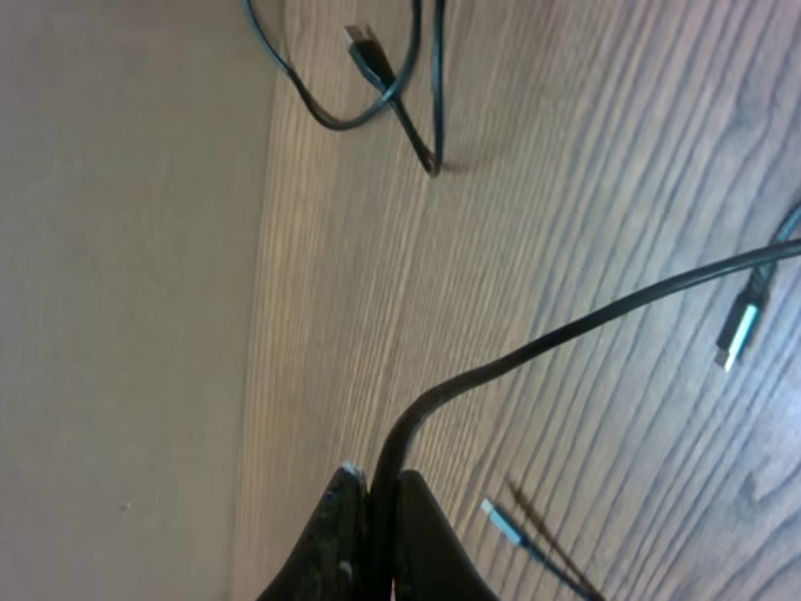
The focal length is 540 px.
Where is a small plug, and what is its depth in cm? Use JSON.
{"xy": [740, 326], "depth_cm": 21.8}
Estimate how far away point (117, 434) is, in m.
0.453
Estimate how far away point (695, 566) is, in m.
0.246
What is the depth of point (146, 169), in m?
0.377
